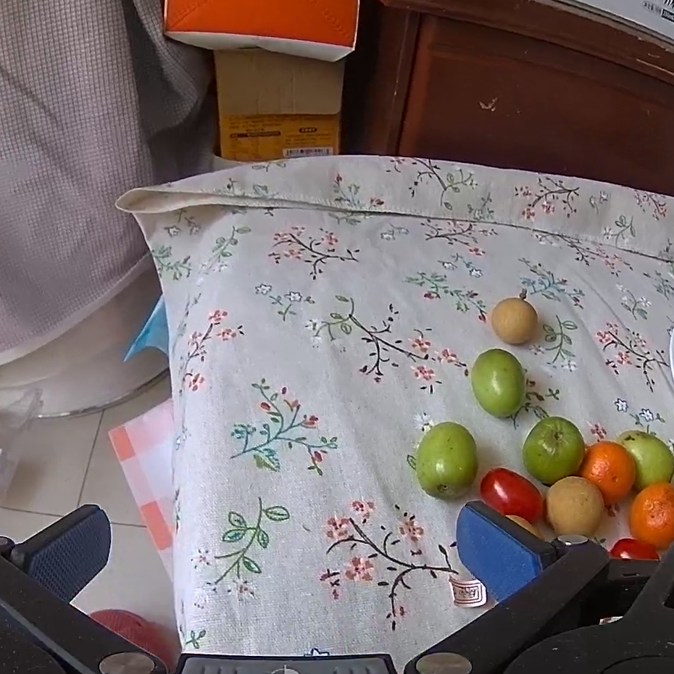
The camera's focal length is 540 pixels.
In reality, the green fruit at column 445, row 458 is 2.6 cm wide.
